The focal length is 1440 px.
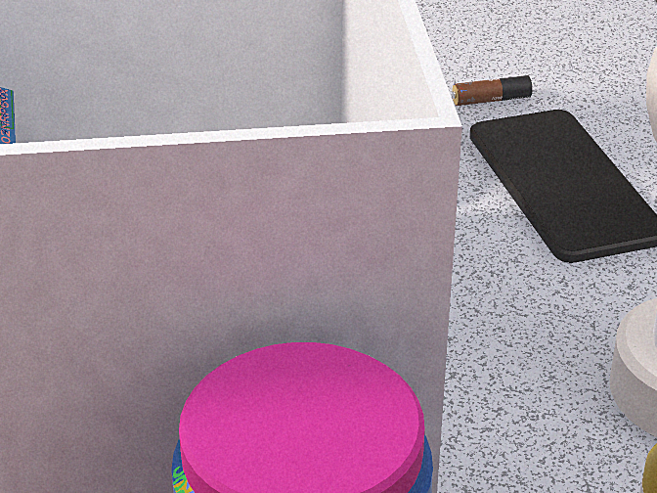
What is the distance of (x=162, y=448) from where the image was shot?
21.91 inches

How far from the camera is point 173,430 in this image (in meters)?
0.55

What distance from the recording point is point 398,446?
0.46m

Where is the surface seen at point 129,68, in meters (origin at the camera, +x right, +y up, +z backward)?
(-0.102, 0.091, -0.743)

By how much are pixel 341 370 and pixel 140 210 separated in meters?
0.09

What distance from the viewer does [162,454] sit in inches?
21.98

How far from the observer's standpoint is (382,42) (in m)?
0.61

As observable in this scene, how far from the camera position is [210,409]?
478 millimetres

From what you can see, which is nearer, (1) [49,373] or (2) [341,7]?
(1) [49,373]

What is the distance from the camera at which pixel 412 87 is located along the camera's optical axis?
0.54 m

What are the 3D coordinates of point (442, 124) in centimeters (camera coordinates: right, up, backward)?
(3.9, 4.1, -48.6)

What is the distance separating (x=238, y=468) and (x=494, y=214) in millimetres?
398

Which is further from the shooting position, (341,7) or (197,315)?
(341,7)

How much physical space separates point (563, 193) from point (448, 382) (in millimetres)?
172

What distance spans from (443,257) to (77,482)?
17.0 cm

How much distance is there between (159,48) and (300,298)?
0.26 m

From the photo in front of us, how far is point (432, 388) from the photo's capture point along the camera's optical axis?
0.56m

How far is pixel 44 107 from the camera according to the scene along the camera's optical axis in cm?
75.0

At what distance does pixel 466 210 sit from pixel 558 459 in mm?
202

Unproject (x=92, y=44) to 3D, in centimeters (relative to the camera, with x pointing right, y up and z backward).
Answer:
(-12.0, 10.2, -73.2)
